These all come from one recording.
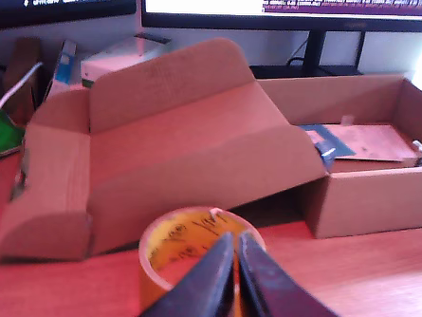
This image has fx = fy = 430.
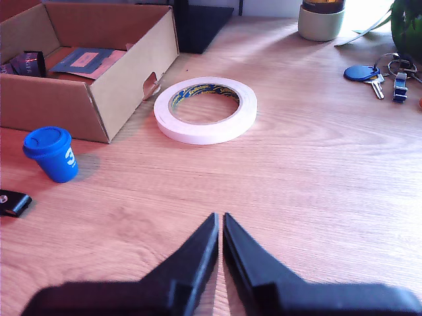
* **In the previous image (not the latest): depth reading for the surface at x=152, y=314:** 8.6cm
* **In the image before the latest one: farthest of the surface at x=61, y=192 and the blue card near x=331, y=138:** the blue card near x=331, y=138
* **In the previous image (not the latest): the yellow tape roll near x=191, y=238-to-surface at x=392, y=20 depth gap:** 23.0cm
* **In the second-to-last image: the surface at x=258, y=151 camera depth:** 31.4cm
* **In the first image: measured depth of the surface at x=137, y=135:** 45.5cm
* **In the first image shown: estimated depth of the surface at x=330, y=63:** 72.9cm
